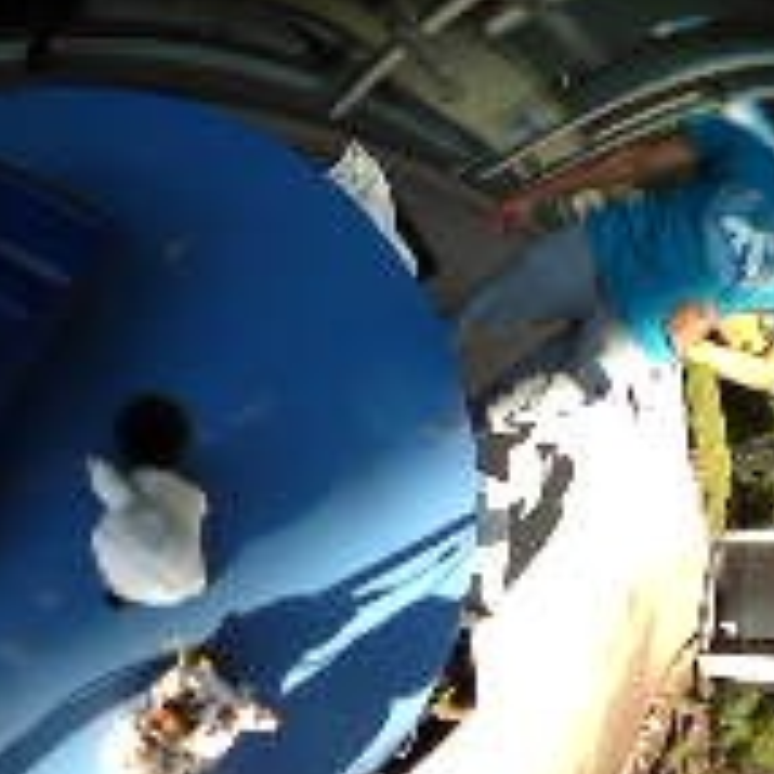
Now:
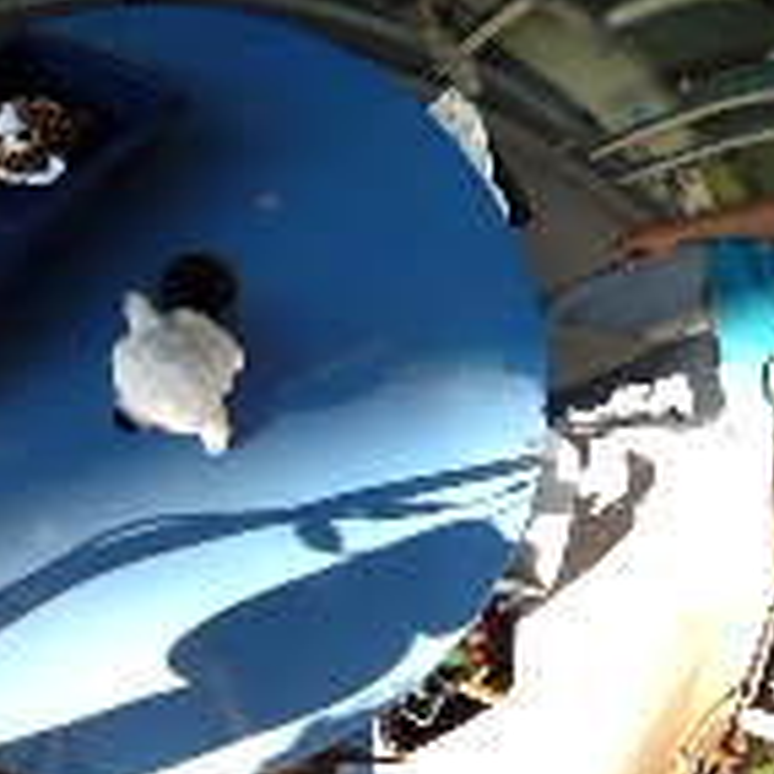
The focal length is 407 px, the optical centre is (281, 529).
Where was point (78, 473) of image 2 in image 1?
[64, 637]
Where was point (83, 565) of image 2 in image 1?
[81, 711]
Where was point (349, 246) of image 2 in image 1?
[284, 357]
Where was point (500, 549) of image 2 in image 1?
[455, 609]
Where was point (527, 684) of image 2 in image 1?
[491, 693]
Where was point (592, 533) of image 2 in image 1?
[524, 538]
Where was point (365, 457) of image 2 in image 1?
[325, 559]
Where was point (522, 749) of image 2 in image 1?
[498, 752]
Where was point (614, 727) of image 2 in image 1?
[582, 708]
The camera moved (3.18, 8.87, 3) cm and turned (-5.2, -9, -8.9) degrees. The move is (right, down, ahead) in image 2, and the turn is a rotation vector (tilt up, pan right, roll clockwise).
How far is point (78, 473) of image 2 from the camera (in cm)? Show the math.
Match in image 1: (64, 637)
Lens distortion: too large to triangulate
Depth ≈ 34.3 cm
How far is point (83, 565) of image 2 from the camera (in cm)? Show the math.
Match in image 1: (81, 711)
Lens distortion: too large to triangulate
Depth ≈ 35.3 cm
